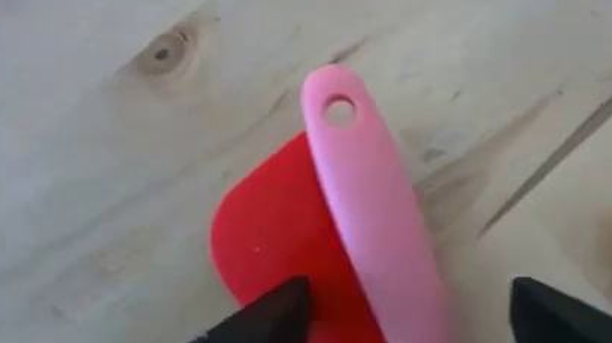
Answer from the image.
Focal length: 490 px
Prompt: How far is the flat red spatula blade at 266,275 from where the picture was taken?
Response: 10.2 centimeters.

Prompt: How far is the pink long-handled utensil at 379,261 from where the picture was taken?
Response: 8.8 centimeters.

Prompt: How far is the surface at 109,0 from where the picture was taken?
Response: 12.1 centimeters.

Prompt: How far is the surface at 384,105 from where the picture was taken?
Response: 11.7 centimeters.

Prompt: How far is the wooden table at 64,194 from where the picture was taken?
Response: 11.6 centimeters.

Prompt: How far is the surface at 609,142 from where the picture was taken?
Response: 11.5 centimeters.

